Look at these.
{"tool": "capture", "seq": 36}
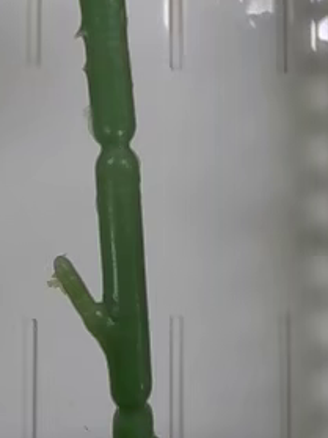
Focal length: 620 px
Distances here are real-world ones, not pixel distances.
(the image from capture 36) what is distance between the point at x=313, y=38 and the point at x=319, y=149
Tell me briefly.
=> Roughly 4.9 centimetres.
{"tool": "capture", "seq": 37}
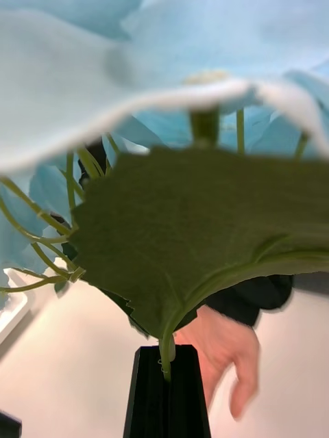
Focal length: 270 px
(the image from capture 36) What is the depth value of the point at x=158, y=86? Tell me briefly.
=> The camera is 25.9 centimetres from the point at x=158, y=86.
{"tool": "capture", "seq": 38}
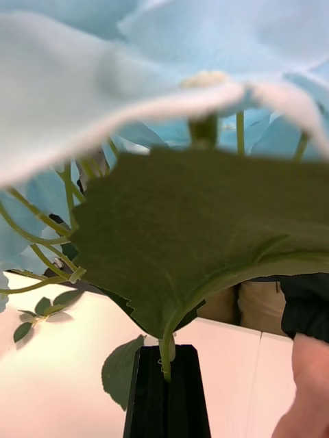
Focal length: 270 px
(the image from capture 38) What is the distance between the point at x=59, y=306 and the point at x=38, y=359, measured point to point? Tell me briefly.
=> approx 10.6 centimetres
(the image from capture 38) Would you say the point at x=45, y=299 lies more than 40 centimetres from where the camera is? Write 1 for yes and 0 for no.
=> 1
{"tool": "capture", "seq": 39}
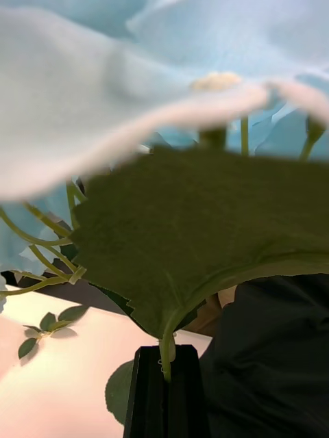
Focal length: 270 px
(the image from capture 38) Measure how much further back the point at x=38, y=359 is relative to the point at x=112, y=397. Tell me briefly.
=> Estimated 7.9 centimetres.
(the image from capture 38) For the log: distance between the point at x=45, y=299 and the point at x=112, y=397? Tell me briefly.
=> 28.0 centimetres or so.
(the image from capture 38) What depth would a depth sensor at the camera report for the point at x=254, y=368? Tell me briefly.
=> That's 38.3 centimetres.
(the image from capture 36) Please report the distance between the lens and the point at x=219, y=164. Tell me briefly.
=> I'd estimate 26.4 centimetres.
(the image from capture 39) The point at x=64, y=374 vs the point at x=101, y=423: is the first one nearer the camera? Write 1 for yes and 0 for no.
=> 0
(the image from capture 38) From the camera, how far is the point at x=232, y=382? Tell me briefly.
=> Maybe 37.2 centimetres.
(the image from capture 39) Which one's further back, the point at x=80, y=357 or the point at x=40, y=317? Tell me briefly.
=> The point at x=40, y=317 lies farther out.
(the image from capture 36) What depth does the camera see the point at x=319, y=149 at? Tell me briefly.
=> Roughly 27.0 centimetres from the viewpoint.
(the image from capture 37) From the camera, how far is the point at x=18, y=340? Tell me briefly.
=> I'd say 56.0 centimetres.
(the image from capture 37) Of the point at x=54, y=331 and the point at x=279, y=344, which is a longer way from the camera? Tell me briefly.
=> That would be the point at x=54, y=331.
